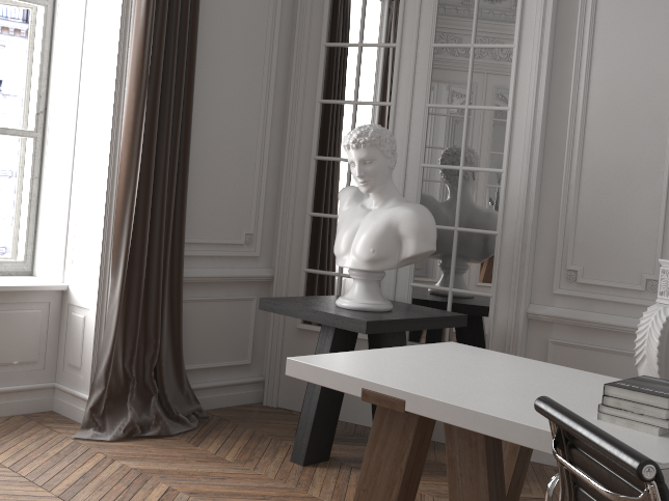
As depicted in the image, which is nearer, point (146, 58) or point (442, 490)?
point (442, 490)

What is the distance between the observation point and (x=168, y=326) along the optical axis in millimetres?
5019

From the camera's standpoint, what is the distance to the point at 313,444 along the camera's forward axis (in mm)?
4462

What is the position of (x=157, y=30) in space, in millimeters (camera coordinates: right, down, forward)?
(-911, -1135, 4747)

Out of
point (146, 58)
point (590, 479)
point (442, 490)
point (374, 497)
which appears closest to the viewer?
point (590, 479)

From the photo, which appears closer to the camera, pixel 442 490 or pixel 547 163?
pixel 442 490

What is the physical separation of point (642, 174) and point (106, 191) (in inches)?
108

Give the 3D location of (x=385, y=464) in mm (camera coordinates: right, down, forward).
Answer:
(162, 669, 2899)

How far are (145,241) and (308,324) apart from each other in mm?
1150

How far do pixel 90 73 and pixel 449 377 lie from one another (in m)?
2.89

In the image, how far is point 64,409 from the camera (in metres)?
5.01

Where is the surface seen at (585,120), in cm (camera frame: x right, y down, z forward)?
(130, -67, 466)

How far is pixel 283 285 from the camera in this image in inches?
217

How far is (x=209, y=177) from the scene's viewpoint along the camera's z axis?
524 cm

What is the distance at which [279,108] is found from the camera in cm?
554

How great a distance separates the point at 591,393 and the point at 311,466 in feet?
6.17

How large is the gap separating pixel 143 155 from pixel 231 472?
1669 millimetres

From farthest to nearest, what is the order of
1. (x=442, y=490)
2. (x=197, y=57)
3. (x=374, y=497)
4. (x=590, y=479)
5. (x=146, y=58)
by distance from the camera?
(x=197, y=57), (x=146, y=58), (x=442, y=490), (x=374, y=497), (x=590, y=479)

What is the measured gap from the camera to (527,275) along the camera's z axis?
475 centimetres

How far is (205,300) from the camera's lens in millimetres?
5297

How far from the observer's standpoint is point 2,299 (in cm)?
485

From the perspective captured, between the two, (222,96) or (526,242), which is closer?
(526,242)

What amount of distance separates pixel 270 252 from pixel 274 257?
41mm
